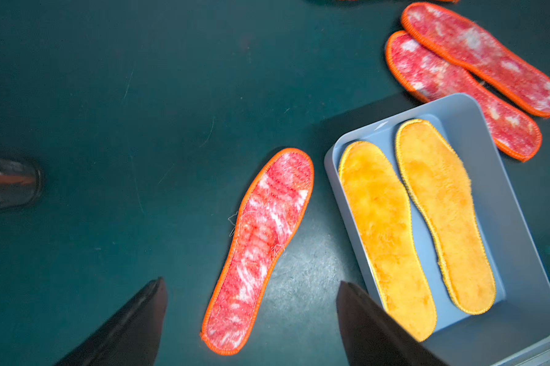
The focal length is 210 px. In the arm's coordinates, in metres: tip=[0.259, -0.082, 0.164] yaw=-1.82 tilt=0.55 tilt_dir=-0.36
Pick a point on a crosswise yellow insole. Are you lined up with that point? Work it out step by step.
Crosswise yellow insole: at (377, 196)
Spot straight below the gripper: (244, 234)
Offset right in the picture ≈ 0.160 m
Offset up in the picture ≈ 0.042 m
Picture right, in the arm's axes = (cos(yaw), sin(yaw)) = (cos(-1.82), sin(-1.82)) = (-0.247, -0.969)
Picture up, in the arm's axes = (-sin(yaw), cos(yaw)) = (0.969, -0.247)
Move = offset right × picture right + offset up × picture up = 0.160 × (-0.247, -0.969) + 0.042 × (0.969, -0.247) = (0.001, -0.165) m
Target = tip + move = (0.259, -0.082) + (0.001, -0.165) = (0.260, -0.247) m
Length of the move = √(0.001² + (-0.165)²) = 0.165 m
Lined up (within 0.02 m)? 0.165 ≥ 0.02, so no
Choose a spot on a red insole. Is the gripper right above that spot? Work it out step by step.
Red insole: at (277, 196)
Spot straight below the gripper: (244, 234)
Offset right in the picture ≈ 0.040 m
Offset up in the picture ≈ 0.041 m
Picture right, in the arm's axes = (cos(yaw), sin(yaw)) = (cos(-1.82), sin(-1.82)) = (-0.247, -0.969)
Picture up, in the arm's axes = (-sin(yaw), cos(yaw)) = (0.969, -0.247)
Move = offset right × picture right + offset up × picture up = 0.040 × (-0.247, -0.969) + 0.041 × (0.969, -0.247) = (0.030, -0.049) m
Target = tip + move = (0.259, -0.082) + (0.030, -0.049) = (0.289, -0.131) m
Length of the move = √(0.030² + (-0.049)²) = 0.057 m
Lined up (within 0.02 m)? 0.057 ≥ 0.02, so no
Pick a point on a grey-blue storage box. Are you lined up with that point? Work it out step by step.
Grey-blue storage box: at (483, 339)
Spot straight below the gripper: (244, 234)
Offset right in the picture ≈ 0.274 m
Offset up in the picture ≈ -0.112 m
Picture right, in the arm's axes = (cos(yaw), sin(yaw)) = (cos(-1.82), sin(-1.82)) = (-0.247, -0.969)
Picture up, in the arm's axes = (-sin(yaw), cos(yaw)) = (0.969, -0.247)
Move = offset right × picture right + offset up × picture up = 0.274 × (-0.247, -0.969) + (-0.112) × (0.969, -0.247) = (-0.176, -0.238) m
Target = tip + move = (0.259, -0.082) + (-0.176, -0.238) = (0.083, -0.320) m
Length of the move = √((-0.176)² + (-0.238)²) = 0.296 m
Lined up (within 0.02 m)? 0.296 ≥ 0.02, so no
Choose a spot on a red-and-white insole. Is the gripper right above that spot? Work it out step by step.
Red-and-white insole: at (426, 74)
Spot straight below the gripper: (244, 234)
Offset right in the picture ≈ 0.240 m
Offset up in the picture ≈ 0.192 m
Picture right, in the arm's axes = (cos(yaw), sin(yaw)) = (cos(-1.82), sin(-1.82)) = (-0.247, -0.969)
Picture up, in the arm's axes = (-sin(yaw), cos(yaw)) = (0.969, -0.247)
Move = offset right × picture right + offset up × picture up = 0.240 × (-0.247, -0.969) + 0.192 × (0.969, -0.247) = (0.127, -0.280) m
Target = tip + move = (0.259, -0.082) + (0.127, -0.280) = (0.386, -0.362) m
Length of the move = √(0.127² + (-0.280)²) = 0.307 m
Lined up (within 0.02 m)? 0.307 ≥ 0.02, so no
